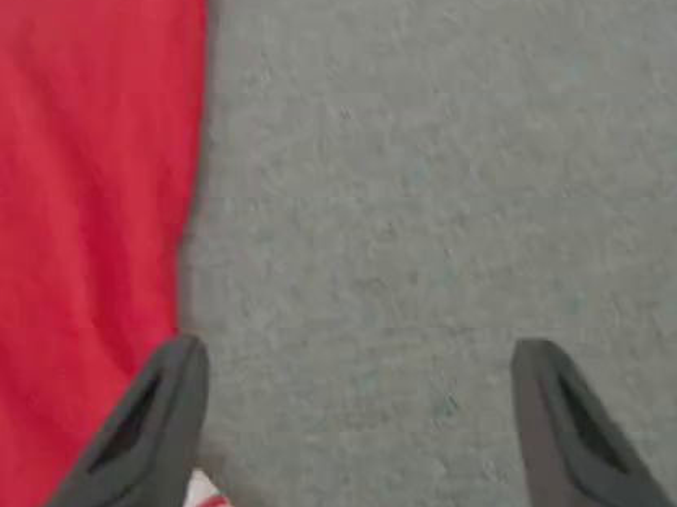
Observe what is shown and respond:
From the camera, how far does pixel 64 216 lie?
0.808ft

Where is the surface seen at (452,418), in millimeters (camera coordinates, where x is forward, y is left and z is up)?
(194, -27, -40)

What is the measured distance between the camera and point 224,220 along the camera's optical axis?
0.241 m

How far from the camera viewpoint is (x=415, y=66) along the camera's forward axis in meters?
0.271

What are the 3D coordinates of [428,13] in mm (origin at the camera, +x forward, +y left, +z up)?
(289, -32, 86)

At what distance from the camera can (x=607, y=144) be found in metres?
0.237

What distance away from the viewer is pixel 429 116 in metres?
0.255

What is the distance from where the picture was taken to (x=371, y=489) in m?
0.188

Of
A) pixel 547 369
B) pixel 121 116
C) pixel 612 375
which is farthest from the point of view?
pixel 121 116

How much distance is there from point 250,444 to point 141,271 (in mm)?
63

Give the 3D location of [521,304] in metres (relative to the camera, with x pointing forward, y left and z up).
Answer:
(0.209, -0.047, -0.013)

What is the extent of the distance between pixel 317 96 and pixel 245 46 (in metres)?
0.043

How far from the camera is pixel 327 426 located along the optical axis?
198 millimetres

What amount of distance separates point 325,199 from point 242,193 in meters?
0.026

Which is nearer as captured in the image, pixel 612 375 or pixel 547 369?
pixel 547 369

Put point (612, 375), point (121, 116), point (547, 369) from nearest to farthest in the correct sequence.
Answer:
point (547, 369) < point (612, 375) < point (121, 116)

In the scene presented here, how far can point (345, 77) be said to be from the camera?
273 mm

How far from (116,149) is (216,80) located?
4.3cm

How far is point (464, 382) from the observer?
19.9cm

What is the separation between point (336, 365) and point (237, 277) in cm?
4.1

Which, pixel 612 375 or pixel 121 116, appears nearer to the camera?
pixel 612 375

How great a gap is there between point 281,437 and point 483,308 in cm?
6.1
